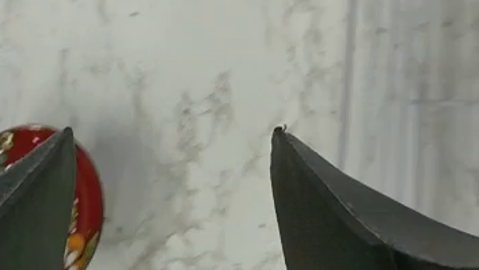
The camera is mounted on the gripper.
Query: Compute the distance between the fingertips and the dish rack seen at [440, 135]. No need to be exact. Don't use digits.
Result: thirty-one centimetres
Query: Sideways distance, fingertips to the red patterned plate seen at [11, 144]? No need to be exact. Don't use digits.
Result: fifteen centimetres left
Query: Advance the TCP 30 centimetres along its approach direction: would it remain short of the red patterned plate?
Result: nope
